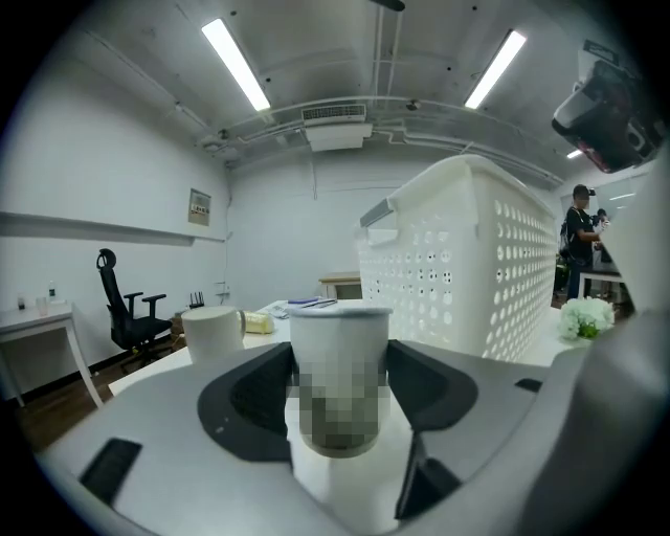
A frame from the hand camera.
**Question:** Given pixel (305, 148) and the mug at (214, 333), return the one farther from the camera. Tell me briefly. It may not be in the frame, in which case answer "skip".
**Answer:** Pixel (305, 148) is further away.

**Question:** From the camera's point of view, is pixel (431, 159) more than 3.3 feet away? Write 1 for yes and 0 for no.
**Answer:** 1

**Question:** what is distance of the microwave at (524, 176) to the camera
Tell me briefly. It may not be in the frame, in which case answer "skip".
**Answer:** skip

